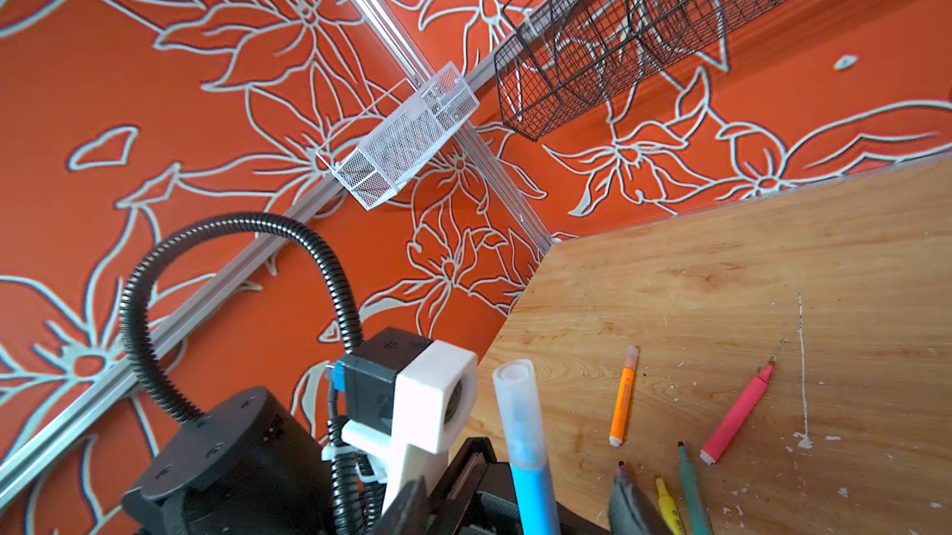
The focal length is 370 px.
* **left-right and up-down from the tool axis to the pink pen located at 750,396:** right: 24.0 cm / down: 18.0 cm
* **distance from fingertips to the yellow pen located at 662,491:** 34.6 cm
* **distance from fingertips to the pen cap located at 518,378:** 3.3 cm
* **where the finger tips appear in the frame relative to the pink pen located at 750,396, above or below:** below
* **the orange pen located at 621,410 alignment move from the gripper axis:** right: 13.4 cm / down: 25.7 cm
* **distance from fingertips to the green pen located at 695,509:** 33.3 cm
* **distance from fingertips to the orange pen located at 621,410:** 40.8 cm
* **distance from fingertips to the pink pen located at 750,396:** 37.6 cm
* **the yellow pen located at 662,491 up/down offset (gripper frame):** down: 25.5 cm
